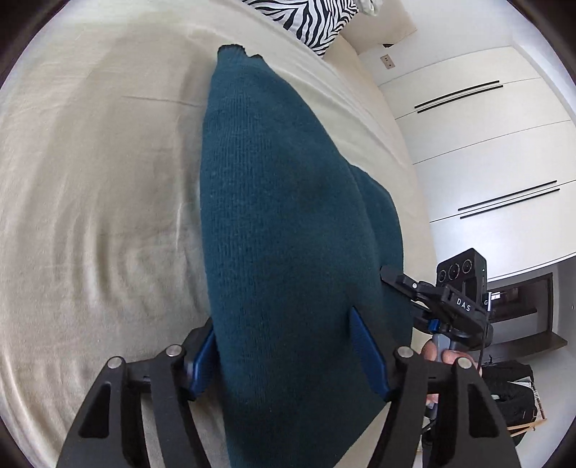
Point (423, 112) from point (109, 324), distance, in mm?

Approx. 2135 mm

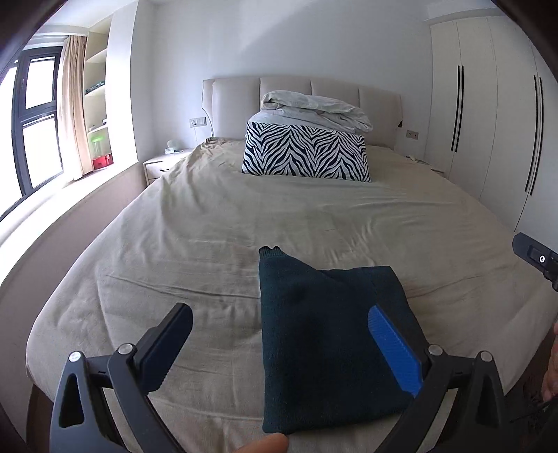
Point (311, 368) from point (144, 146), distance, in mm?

Approx. 2210 mm

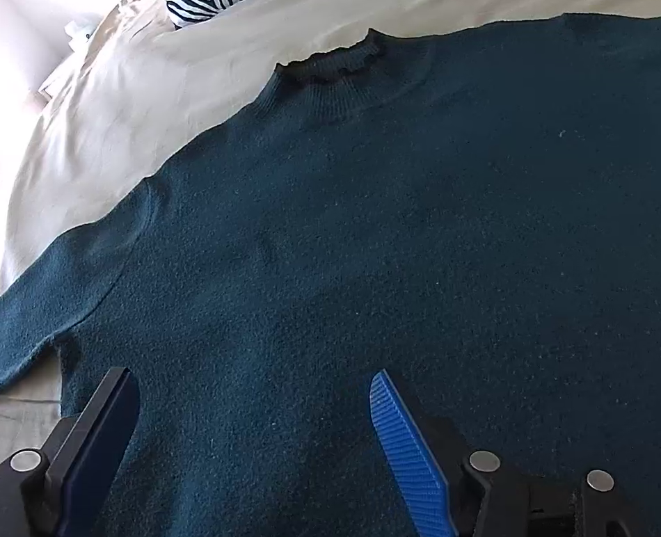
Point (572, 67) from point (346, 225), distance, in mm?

Approx. 211 mm

